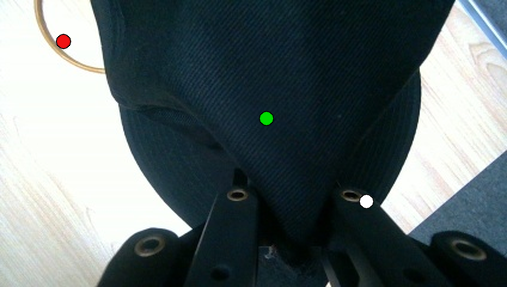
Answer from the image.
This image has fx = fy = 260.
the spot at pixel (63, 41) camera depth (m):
0.289
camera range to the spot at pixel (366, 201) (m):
0.075
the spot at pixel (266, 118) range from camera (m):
0.079
